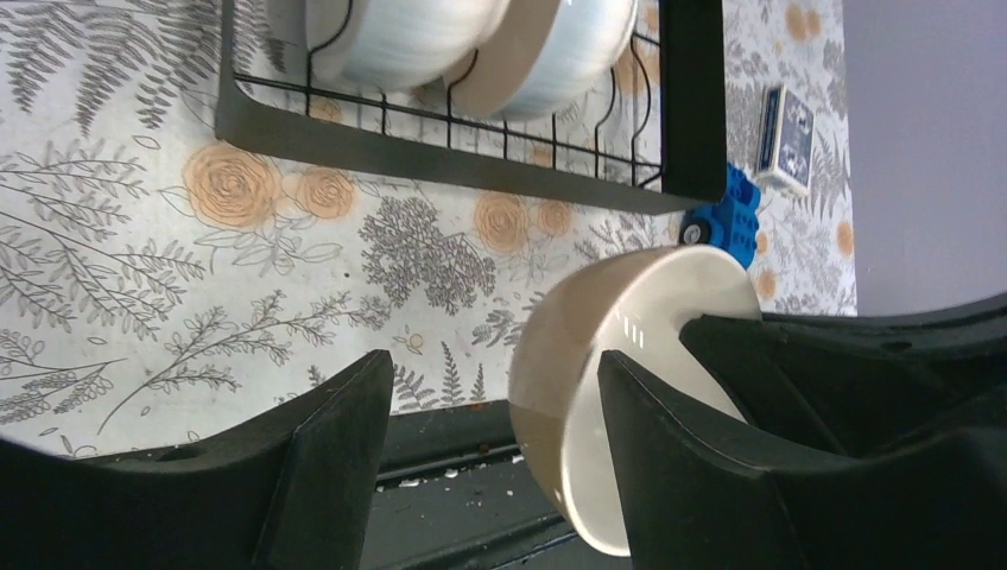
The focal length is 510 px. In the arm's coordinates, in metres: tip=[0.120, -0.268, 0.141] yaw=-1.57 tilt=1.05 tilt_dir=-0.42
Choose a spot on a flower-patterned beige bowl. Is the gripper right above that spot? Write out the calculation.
Flower-patterned beige bowl: pixel (599, 302)
Going straight down, the gripper lands at: (350, 336)
Offset right in the picture ≈ 0.032 m
Offset up in the picture ≈ 0.015 m
Picture right, in the arm's axes = (cos(yaw), sin(yaw)) = (cos(-1.57), sin(-1.57)) = (0.001, -1.000)
Picture up, in the arm's axes = (-sin(yaw), cos(yaw)) = (1.000, 0.001)
Move = offset right × picture right + offset up × picture up = 0.032 × (0.001, -1.000) + 0.015 × (1.000, 0.001) = (0.015, -0.032) m
Goal = tip + move = (0.120, -0.268) + (0.015, -0.032) = (0.135, -0.300) m
Length of the move = √(0.015² + (-0.032)²) = 0.035 m
Lined up (within 0.02 m)? 0.035 ≥ 0.02, so no
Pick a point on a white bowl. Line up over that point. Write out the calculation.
White bowl: pixel (404, 38)
Going straight down, the gripper lands at: (350, 336)
Offset right in the picture ≈ -0.012 m (measured parallel to the ground, though from here the point appears right of the landing spot)
Offset up in the picture ≈ 0.110 m
Picture right, in the arm's axes = (cos(yaw), sin(yaw)) = (cos(-1.57), sin(-1.57)) = (0.001, -1.000)
Picture up, in the arm's axes = (-sin(yaw), cos(yaw)) = (1.000, 0.001)
Move = offset right × picture right + offset up × picture up = -0.012 × (0.001, -1.000) + 0.110 × (1.000, 0.001) = (0.110, 0.012) m
Goal = tip + move = (0.120, -0.268) + (0.110, 0.012) = (0.230, -0.256) m
Length of the move = √(0.110² + 0.012²) = 0.111 m
Lined up before the move (within 0.02 m)? 0.111 ≥ 0.02, so no
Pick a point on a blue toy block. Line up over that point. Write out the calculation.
Blue toy block: pixel (722, 225)
Going straight down, the gripper lands at: (350, 336)
Offset right in the picture ≈ 0.275 m
Offset up in the picture ≈ 0.079 m
Picture right, in the arm's axes = (cos(yaw), sin(yaw)) = (cos(-1.57), sin(-1.57)) = (0.001, -1.000)
Picture up, in the arm's axes = (-sin(yaw), cos(yaw)) = (1.000, 0.001)
Move = offset right × picture right + offset up × picture up = 0.275 × (0.001, -1.000) + 0.079 × (1.000, 0.001) = (0.079, -0.275) m
Goal = tip + move = (0.120, -0.268) + (0.079, -0.275) = (0.199, -0.543) m
Length of the move = √(0.079² + (-0.275)²) = 0.286 m
Lined up before the move (within 0.02 m)? 0.286 ≥ 0.02, so no
